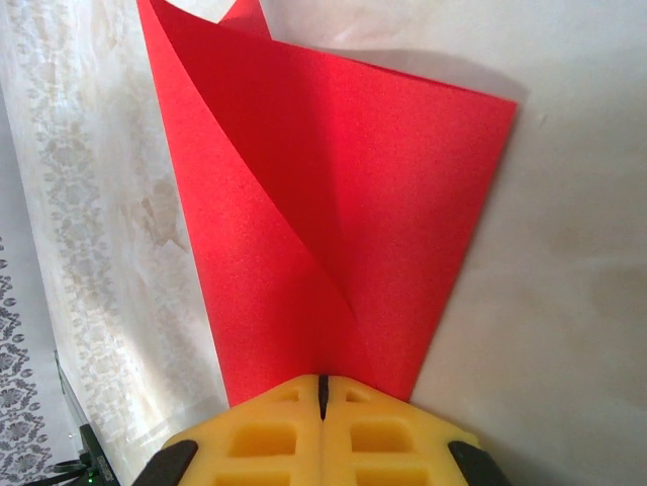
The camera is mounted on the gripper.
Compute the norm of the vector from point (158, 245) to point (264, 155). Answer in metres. Close to 0.105 m.
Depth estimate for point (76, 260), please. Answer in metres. The camera is 0.332 m from point (76, 260).
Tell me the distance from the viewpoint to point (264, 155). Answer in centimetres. Looks like 8.6 cm.
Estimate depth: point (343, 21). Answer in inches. Roughly 2.9 in from the viewpoint.
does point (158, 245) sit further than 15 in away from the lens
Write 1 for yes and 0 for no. 0
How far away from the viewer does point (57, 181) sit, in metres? The camera is 0.332 m from point (57, 181).
